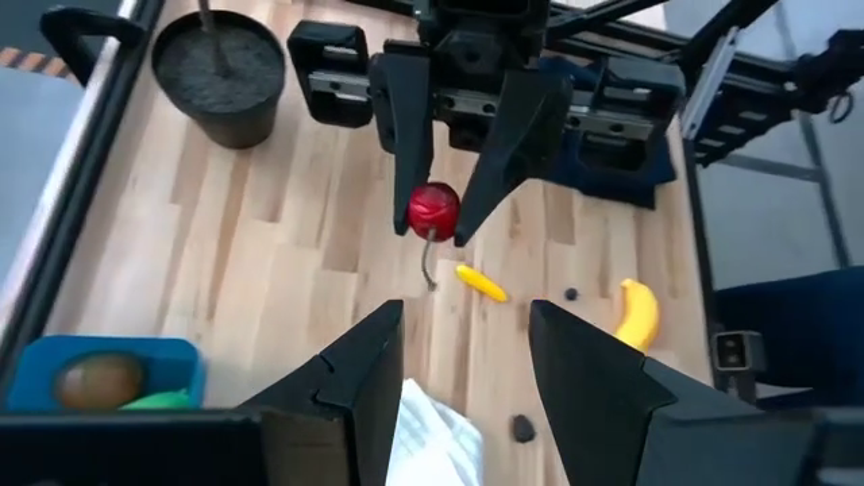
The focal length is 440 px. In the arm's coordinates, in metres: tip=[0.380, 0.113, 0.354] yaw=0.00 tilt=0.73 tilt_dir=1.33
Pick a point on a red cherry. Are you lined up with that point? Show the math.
Red cherry: at (434, 204)
Where the gripper would land, going straight down: (372, 388)
Error right in the image ≈ -0.001 m
Error up in the image ≈ 0.054 m
Image right, in the arm's axes = (cos(yaw), sin(yaw)) = (cos(0.00), sin(0.00)) = (1.000, 0.000)
Image up, in the arm's axes = (-sin(yaw), cos(yaw)) = (0.000, 1.000)
Move = error right × image right + error up × image up = -0.001 × (1.000, 0.000) + 0.054 × (0.000, 1.000) = (-0.001, 0.054) m
Target = tip + move = (0.380, 0.113) + (-0.001, 0.054) = (0.379, 0.167) m
Length of the move = √((-0.001)² + 0.054²) = 0.054 m
Lined up (within 0.02 m)? 0.054 ≥ 0.02, so no
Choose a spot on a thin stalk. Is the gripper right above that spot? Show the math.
Thin stalk: at (208, 24)
Where the gripper would land, going straight down: (372, 388)
Error right in the image ≈ -0.168 m
Error up in the image ≈ 0.298 m
Image right, in the arm's axes = (cos(yaw), sin(yaw)) = (cos(0.00), sin(0.00)) = (1.000, 0.000)
Image up, in the arm's axes = (-sin(yaw), cos(yaw)) = (0.000, 1.000)
Move = error right × image right + error up × image up = -0.168 × (1.000, 0.000) + 0.298 × (0.000, 1.000) = (-0.168, 0.298) m
Target = tip + move = (0.380, 0.113) + (-0.168, 0.298) = (0.212, 0.411) m
Length of the move = √((-0.168)² + 0.298²) = 0.342 m
Lined up (within 0.02 m)? 0.342 ≥ 0.02, so no
